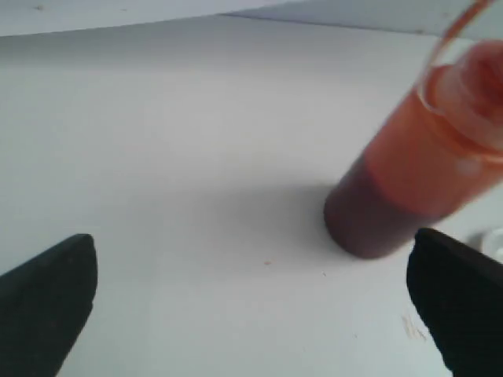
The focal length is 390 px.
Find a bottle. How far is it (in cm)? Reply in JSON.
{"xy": [434, 157], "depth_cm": 18.9}
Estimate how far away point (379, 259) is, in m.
0.309
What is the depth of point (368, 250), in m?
0.288
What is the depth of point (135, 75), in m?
0.369
